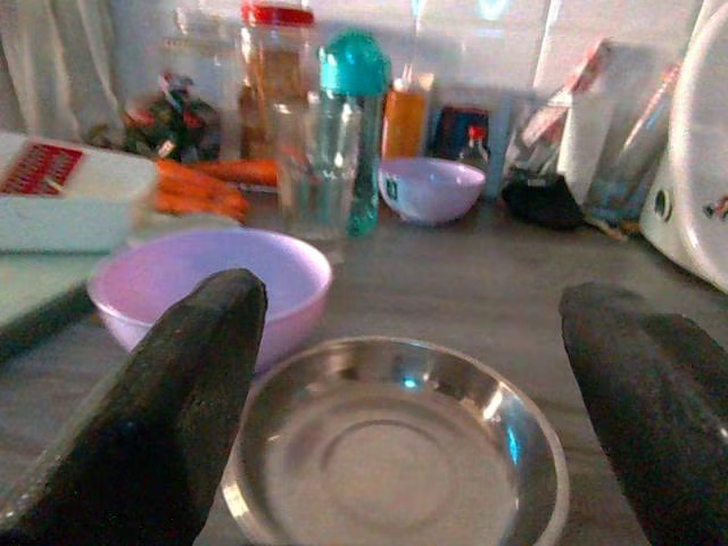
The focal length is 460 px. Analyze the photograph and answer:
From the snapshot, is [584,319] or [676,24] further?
[676,24]

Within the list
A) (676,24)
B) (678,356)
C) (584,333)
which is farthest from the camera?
(676,24)

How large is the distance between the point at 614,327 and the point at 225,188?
0.531m

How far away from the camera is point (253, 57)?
65.2 centimetres

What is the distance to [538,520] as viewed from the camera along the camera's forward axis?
187 millimetres

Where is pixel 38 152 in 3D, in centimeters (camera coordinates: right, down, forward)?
(-28.8, -10.3, 40.9)

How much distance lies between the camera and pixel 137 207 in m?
0.379

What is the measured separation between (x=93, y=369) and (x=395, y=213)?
0.410m

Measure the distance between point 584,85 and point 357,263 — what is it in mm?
410

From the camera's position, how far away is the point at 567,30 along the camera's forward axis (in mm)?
635

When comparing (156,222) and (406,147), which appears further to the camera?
(406,147)

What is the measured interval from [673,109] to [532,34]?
253 mm

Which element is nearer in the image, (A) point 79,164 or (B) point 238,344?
(B) point 238,344

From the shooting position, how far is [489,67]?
67.8 cm

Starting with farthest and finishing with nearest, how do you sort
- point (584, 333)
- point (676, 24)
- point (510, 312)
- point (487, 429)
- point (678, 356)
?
point (676, 24), point (510, 312), point (487, 429), point (584, 333), point (678, 356)

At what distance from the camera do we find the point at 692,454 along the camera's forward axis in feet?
0.202

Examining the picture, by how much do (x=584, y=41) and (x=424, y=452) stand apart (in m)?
0.629

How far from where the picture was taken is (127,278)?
0.940 ft

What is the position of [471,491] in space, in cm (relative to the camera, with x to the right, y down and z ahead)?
(5.1, 10.5, 21.8)

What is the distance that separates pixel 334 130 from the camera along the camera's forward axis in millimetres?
406

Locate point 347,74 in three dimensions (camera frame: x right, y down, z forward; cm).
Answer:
(-1.6, -19.0, 45.1)

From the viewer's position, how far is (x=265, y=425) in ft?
0.760

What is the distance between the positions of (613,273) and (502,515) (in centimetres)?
36.6
